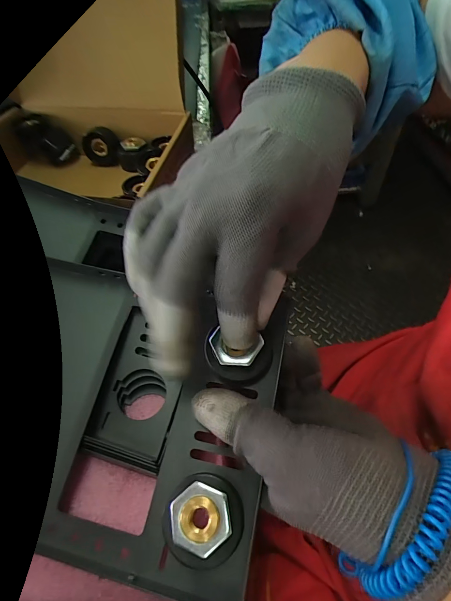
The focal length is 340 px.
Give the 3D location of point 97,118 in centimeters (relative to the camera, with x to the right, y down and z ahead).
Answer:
(-15.4, -21.7, 41.1)

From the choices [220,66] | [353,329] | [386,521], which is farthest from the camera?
[353,329]

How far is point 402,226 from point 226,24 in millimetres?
1030

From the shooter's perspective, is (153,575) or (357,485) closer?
(357,485)

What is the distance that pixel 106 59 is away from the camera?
361 millimetres

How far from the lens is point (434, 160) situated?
4.455ft

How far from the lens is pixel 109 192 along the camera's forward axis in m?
0.444

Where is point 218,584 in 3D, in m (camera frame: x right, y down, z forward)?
(-0.003, 0.129, 0.156)

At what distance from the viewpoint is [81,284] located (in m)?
0.240

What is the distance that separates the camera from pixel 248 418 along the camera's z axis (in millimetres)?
161

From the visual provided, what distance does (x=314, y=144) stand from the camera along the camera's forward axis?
0.496 feet

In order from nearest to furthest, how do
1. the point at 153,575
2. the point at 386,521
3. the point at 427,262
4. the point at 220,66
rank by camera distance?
the point at 386,521 → the point at 153,575 → the point at 220,66 → the point at 427,262

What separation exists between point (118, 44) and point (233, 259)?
336 millimetres

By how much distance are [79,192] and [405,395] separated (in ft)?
1.419

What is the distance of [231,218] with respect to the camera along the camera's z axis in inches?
5.47

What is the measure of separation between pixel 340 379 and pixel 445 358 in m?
0.179

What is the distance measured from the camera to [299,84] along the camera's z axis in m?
0.163

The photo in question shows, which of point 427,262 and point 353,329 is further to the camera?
point 427,262

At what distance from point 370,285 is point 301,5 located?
1170 millimetres

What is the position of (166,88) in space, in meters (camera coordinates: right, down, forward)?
(-0.069, -0.249, 0.403)

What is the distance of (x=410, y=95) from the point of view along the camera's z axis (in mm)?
233

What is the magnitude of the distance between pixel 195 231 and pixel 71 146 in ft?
1.176

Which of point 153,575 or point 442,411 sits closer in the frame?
point 153,575
